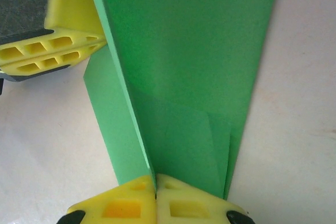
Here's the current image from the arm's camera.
Determine the left-right offset of the paper seen at (199,54) from the fingertips. Report lengths in centimeters. Leave out the unit. Positive means right.
1.8
Is the paper seen at (199,54) beyond where the jaws end up after a 5 centimetres advance along their pointing direction? (yes/no)
No
How should the TCP move vertically in its camera image, up or down, to point straight at the paper seen at (199,54)?
up
